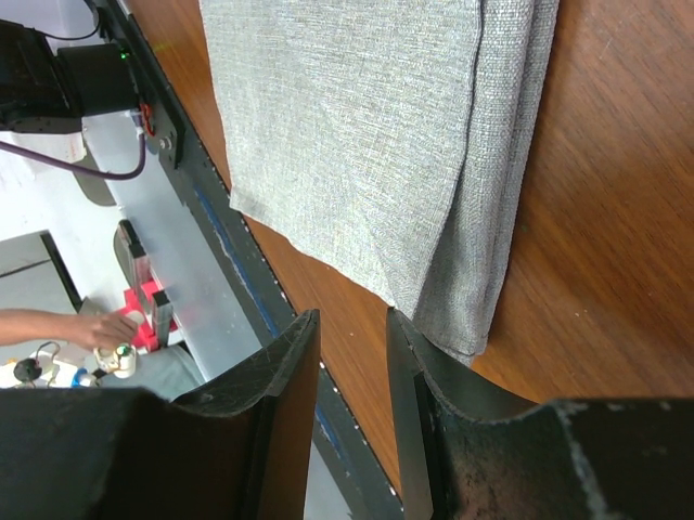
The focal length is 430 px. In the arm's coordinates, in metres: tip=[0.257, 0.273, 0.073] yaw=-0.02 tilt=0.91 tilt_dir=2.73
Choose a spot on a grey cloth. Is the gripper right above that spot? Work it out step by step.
Grey cloth: at (380, 118)
Spot straight below the gripper: (447, 266)
Offset right in the picture ≈ -0.040 m
Offset up in the picture ≈ 0.053 m
Picture right, in the arm's axes = (cos(yaw), sin(yaw)) = (cos(-0.02), sin(-0.02)) = (1.000, -0.020)
Picture up, in the arm's axes = (-sin(yaw), cos(yaw)) = (0.020, 1.000)
Move = offset right × picture right + offset up × picture up = -0.040 × (1.000, -0.020) + 0.053 × (0.020, 1.000) = (-0.039, 0.054) m
Goal = tip + move = (0.257, 0.273) + (-0.039, 0.054) = (0.218, 0.327) m
Length of the move = √((-0.039)² + 0.054²) = 0.067 m
Lined up (within 0.02 m)? 0.067 ≥ 0.02, so no
